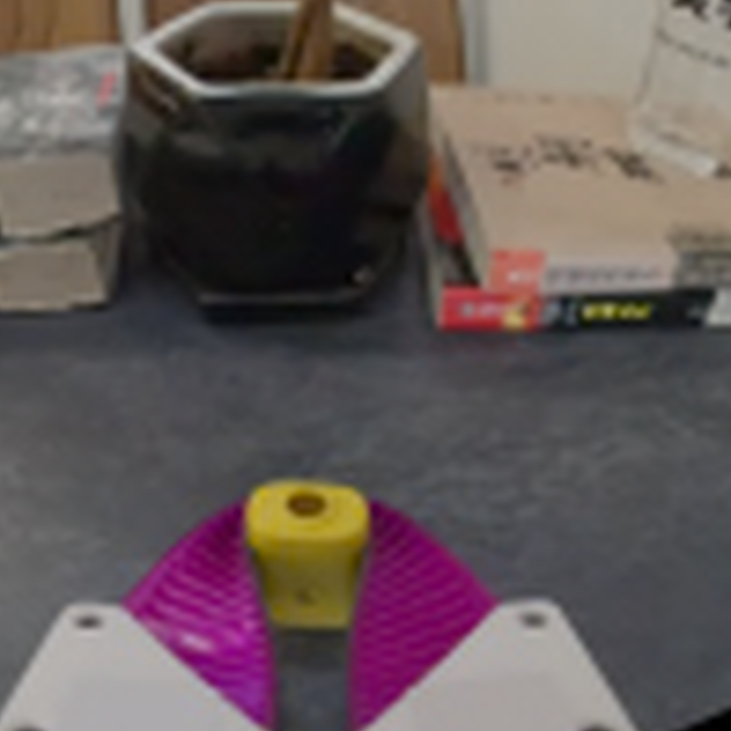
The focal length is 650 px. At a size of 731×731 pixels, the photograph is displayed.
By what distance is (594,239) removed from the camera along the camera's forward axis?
27.6 cm

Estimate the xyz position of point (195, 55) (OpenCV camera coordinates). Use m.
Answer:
(-0.081, -0.148, 0.278)

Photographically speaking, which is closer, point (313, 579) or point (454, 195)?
point (313, 579)

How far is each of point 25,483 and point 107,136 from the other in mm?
152

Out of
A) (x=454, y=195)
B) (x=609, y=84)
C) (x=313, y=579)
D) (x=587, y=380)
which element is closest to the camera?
(x=313, y=579)

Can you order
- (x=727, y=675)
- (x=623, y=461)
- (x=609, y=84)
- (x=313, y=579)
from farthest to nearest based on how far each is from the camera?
(x=609, y=84) > (x=623, y=461) > (x=727, y=675) > (x=313, y=579)

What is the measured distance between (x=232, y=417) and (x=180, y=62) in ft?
0.546

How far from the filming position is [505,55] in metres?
0.773

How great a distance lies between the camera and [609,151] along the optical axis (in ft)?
1.086

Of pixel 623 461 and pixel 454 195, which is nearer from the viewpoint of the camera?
pixel 623 461

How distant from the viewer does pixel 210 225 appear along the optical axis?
26.0 centimetres

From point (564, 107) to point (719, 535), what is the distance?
26.6cm

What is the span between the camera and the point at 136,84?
24.4 centimetres

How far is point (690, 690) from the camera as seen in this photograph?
18.9 centimetres

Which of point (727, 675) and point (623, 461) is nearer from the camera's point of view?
point (727, 675)

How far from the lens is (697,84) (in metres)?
0.282

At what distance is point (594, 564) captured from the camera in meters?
0.226

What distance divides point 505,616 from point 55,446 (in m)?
0.206

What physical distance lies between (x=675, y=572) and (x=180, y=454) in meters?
0.202

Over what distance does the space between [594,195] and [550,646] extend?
256 millimetres

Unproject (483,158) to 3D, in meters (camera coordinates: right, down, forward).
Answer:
(0.062, -0.103, 0.315)

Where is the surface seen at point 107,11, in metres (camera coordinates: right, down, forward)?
(-0.299, -0.406, 0.627)

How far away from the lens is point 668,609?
0.212 meters
